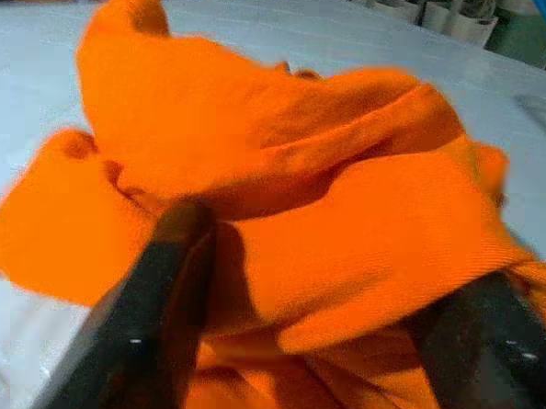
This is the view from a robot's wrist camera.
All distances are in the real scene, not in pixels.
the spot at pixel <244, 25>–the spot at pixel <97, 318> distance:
21.4 in
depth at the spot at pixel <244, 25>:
20.9 in
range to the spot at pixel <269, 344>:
3.5 in
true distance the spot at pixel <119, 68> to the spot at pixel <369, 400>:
4.7 in
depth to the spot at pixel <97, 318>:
2.4 in
